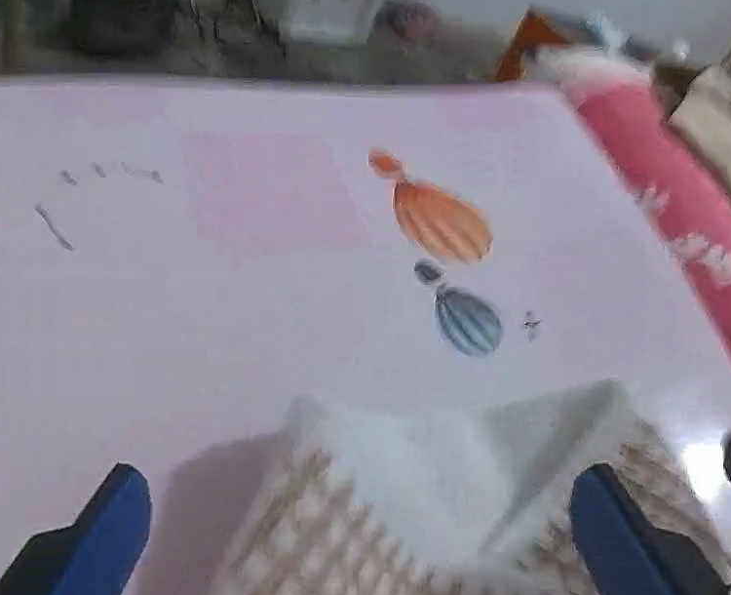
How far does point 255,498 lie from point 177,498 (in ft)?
0.096

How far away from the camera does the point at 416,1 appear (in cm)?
158.9

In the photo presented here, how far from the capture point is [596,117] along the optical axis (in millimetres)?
490

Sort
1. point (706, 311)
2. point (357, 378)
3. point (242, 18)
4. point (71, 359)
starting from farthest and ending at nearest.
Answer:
point (242, 18)
point (706, 311)
point (357, 378)
point (71, 359)

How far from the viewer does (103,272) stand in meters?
0.250

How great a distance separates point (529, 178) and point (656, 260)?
0.105m

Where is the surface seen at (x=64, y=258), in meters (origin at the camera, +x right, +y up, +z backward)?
(-0.134, 0.018, -0.246)

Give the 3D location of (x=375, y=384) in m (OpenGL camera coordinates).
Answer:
(0.005, -0.038, -0.264)

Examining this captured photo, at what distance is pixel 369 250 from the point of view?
315 millimetres

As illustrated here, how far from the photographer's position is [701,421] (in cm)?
30.8

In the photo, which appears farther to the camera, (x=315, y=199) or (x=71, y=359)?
(x=315, y=199)

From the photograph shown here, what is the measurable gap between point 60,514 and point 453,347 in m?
0.193

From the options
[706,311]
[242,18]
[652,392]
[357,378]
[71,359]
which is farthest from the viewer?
[242,18]

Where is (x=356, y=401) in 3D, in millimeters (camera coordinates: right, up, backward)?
(-4, -44, -255)

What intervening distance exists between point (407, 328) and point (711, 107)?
0.408 m

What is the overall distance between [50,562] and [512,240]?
31.9 centimetres

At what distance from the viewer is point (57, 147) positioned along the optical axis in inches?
11.17

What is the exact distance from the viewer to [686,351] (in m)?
0.340

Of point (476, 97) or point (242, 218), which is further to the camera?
point (476, 97)

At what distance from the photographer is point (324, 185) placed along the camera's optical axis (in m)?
0.335

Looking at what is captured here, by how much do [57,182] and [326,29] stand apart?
1360 mm

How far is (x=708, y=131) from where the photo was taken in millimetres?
470

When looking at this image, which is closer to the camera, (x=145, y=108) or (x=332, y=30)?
(x=145, y=108)
